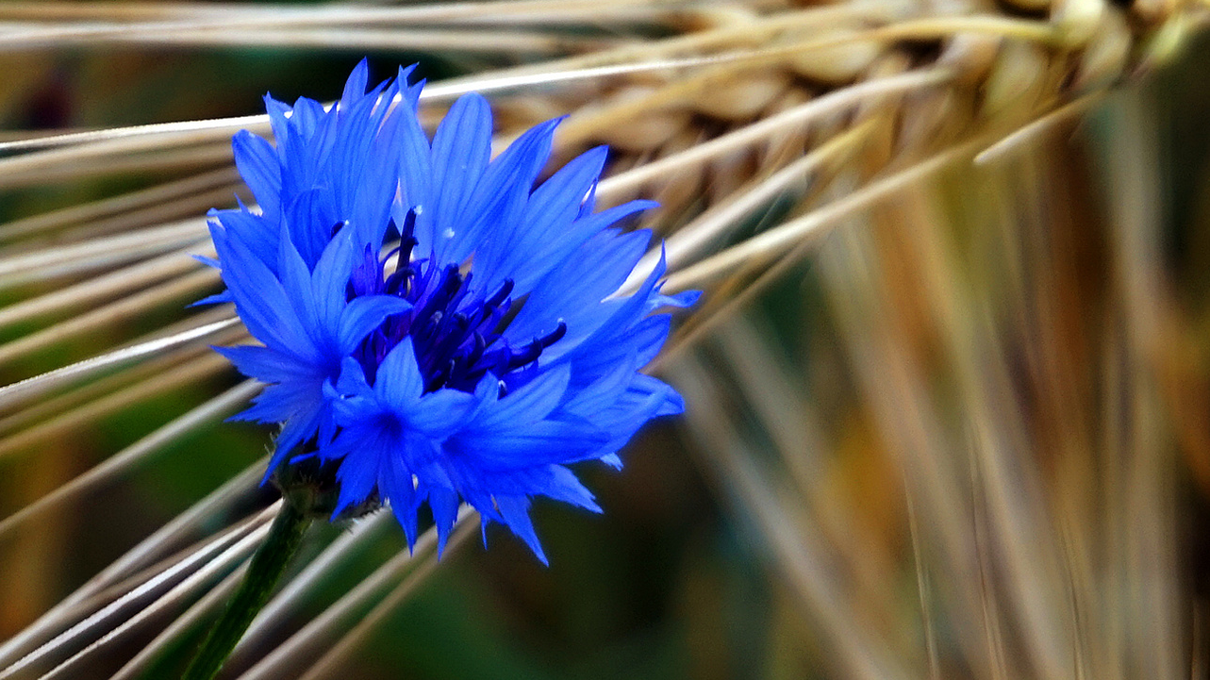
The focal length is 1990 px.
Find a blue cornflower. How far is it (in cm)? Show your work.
Position in the image: (439, 306)
Edges: (238, 137), (617, 462)
Size in the image = sqrt((617 - 238)^2 + (462 - 137)^2) = 499 px
Physical size ≈ 3.0 cm
Distance from the camera = focal length * physical size / size in the image = 1990 * 3.0 / 499 = 12.0 cm
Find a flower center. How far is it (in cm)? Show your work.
Position in the image: (444, 321)
Edges: (356, 269), (532, 373)
Size in the image = sqrt((532 - 356)^2 + (373 - 269)^2) = 204 px
Physical size ≈ 1.3 cm
Distance from the camera = focal length * physical size / size in the image = 1990 * 1.3 / 204 = 12.7 cm
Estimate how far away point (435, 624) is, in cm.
21.4
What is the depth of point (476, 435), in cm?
11.3
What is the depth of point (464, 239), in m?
0.131
